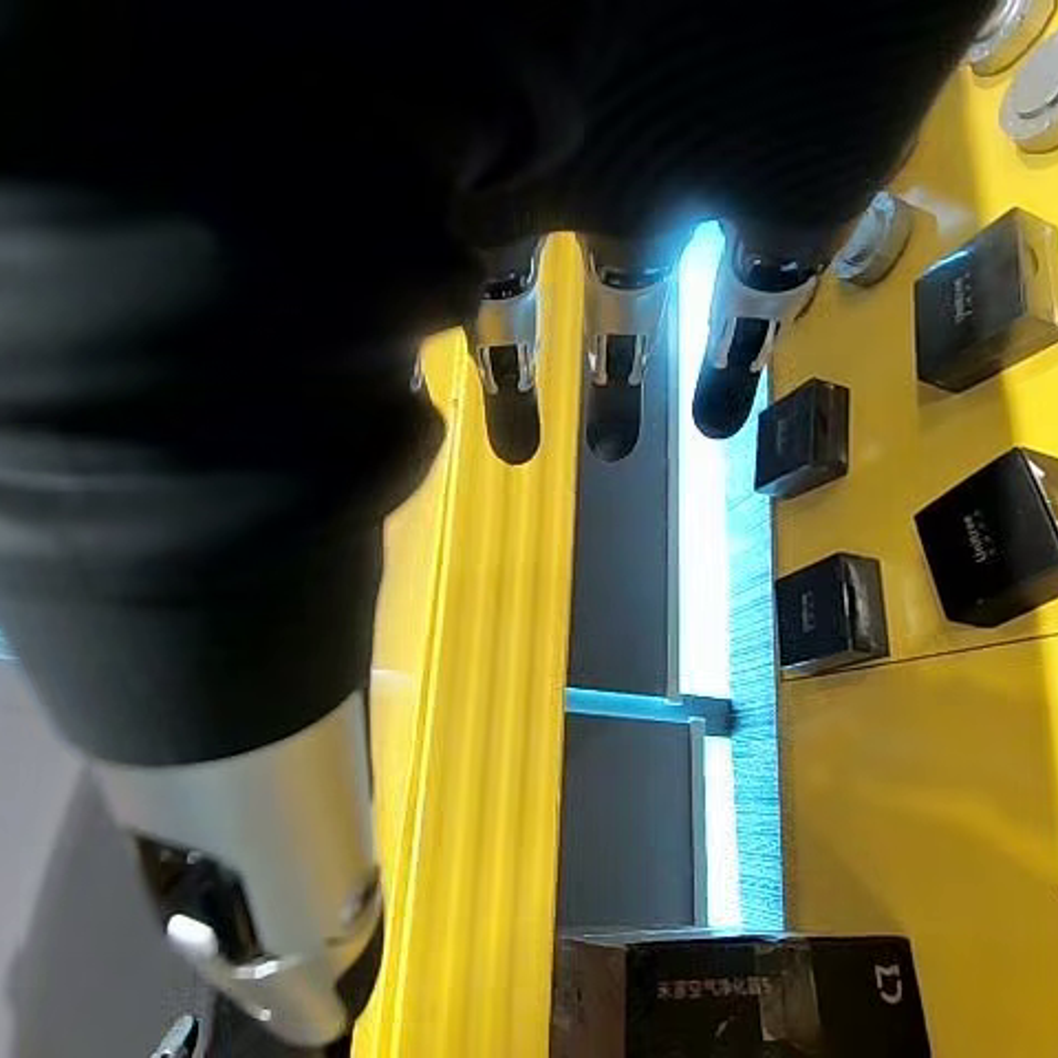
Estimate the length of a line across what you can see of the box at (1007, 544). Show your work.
Real span ≈ 11.1 cm
Edge pixels: (975, 474), (1035, 604)
Apparent span = sqrt((1035 - 975)^2 + (604 - 474)^2) = 143 px
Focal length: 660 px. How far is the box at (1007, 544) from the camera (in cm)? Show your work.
Depth = focal length * real span / apparent span = 660 * 11.1 / 143 = 51.2 cm
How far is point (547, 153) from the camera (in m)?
0.062
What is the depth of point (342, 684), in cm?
8.6
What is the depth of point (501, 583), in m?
0.254
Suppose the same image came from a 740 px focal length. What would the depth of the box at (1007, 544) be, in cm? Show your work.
Depth = focal length * real span / apparent span = 740 * 11.1 / 143 = 57.4 cm
